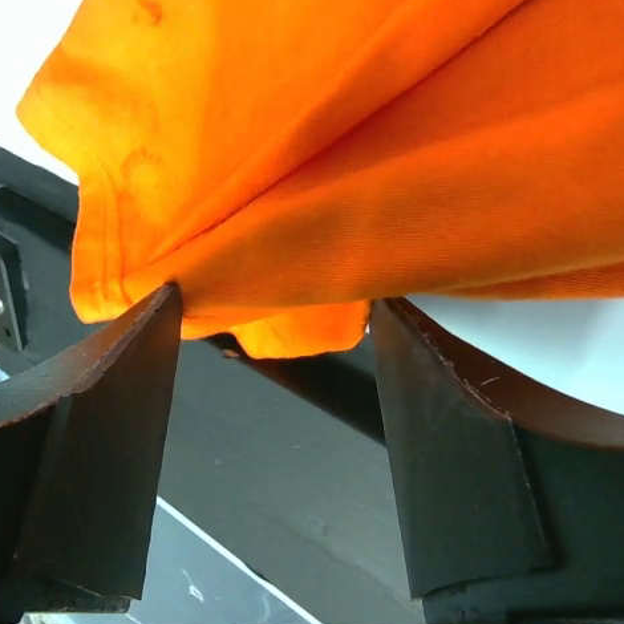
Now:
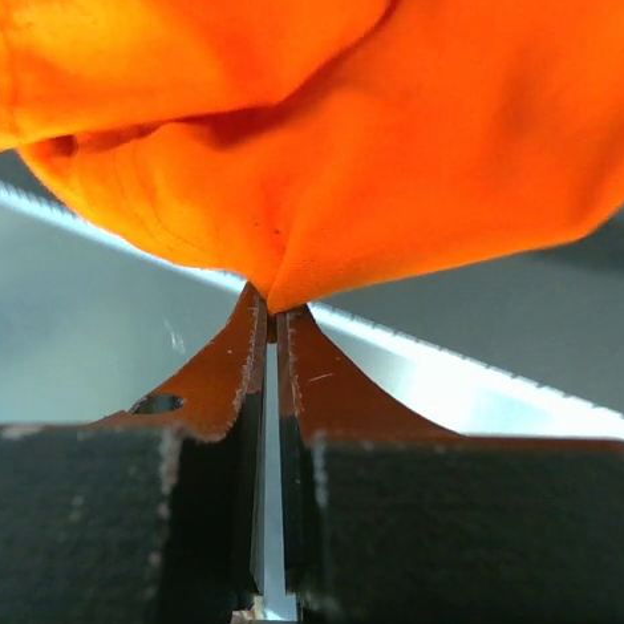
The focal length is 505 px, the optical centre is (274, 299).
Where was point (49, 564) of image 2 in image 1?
on the gripper
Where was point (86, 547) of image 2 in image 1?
on the gripper
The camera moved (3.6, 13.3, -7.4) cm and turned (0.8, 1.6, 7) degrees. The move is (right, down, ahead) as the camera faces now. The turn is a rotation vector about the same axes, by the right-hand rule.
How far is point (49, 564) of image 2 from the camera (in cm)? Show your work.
In image 1: it moves with the camera, so can't triangulate
Estimated depth ≈ 3.4 cm
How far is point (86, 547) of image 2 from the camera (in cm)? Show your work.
In image 1: it moves with the camera, so can't triangulate
Estimated depth ≈ 3.4 cm
